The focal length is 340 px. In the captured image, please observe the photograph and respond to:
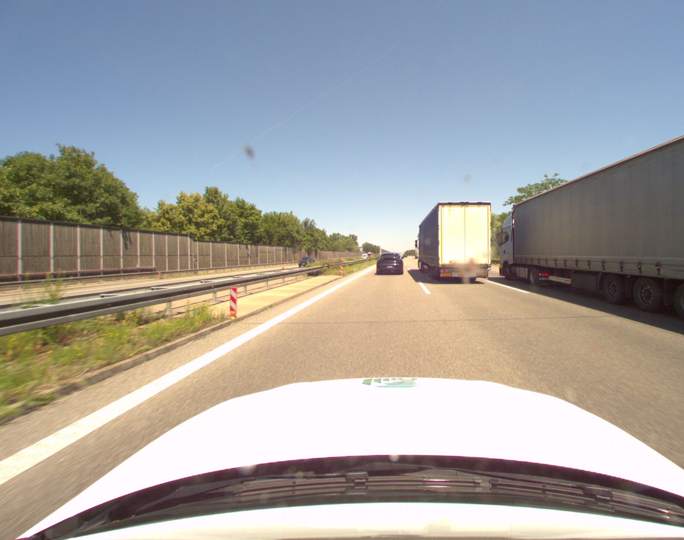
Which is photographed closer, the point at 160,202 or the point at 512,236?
the point at 512,236

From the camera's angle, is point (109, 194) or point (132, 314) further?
point (109, 194)

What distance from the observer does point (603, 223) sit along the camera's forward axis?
9.12 metres

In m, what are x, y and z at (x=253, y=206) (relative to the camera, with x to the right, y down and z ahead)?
(-15.11, -11.18, 61.38)

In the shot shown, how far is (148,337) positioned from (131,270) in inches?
1286

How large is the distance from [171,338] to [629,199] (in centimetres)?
1101

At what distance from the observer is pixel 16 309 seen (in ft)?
19.3

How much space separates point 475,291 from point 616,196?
549cm

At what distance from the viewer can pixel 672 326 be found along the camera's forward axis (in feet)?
19.4

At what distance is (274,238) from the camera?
238 feet

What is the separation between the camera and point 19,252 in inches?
987

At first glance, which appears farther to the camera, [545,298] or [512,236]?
[512,236]

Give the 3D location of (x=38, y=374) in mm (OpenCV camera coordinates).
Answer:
(-3320, 1136, 4306)

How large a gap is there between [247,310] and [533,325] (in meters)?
6.75

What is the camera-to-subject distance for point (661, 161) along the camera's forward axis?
22.3 ft

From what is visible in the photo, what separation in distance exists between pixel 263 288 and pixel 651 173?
13.1 m

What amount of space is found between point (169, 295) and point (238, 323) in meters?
1.71

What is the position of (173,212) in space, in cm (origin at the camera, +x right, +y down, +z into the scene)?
(-2325, -819, 5067)

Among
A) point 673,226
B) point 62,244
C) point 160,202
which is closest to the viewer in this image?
point 673,226

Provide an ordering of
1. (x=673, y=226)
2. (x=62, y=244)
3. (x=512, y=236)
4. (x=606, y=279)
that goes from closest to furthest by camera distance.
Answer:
(x=673, y=226), (x=606, y=279), (x=512, y=236), (x=62, y=244)

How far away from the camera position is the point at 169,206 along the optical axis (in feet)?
152

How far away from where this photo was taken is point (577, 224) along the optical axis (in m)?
10.5

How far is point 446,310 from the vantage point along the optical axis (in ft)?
28.0
